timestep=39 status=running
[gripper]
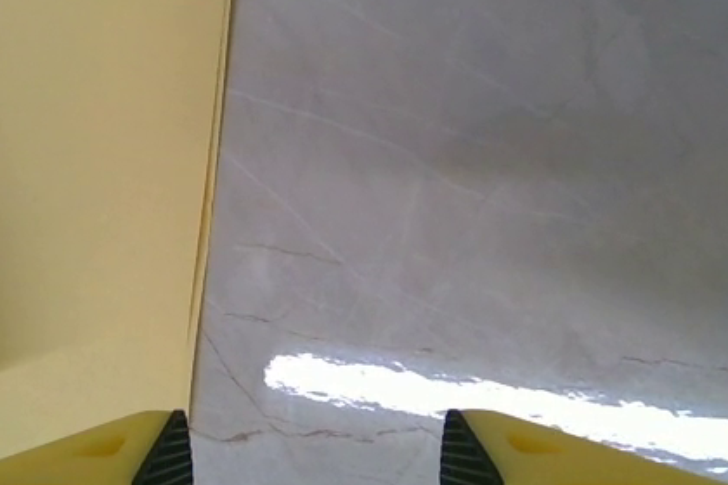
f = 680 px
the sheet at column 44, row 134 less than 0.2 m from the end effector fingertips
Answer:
Yes
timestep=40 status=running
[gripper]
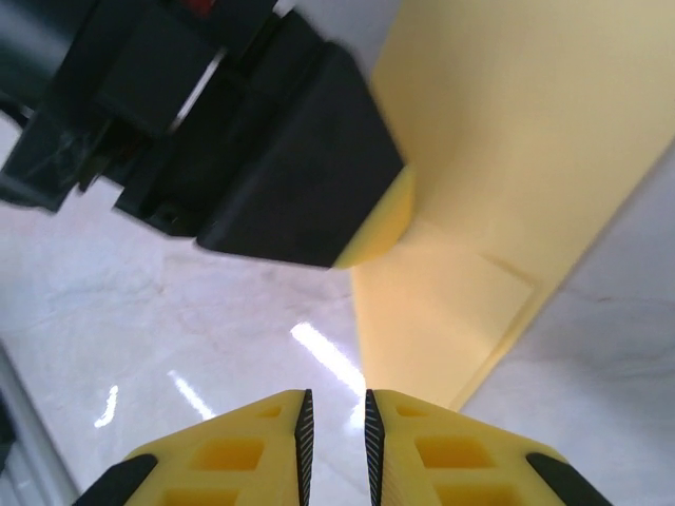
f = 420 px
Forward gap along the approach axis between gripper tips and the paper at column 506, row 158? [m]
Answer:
0.067 m
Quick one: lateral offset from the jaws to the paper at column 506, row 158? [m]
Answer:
0.055 m right
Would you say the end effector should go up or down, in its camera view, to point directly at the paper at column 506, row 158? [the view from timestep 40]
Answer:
Up
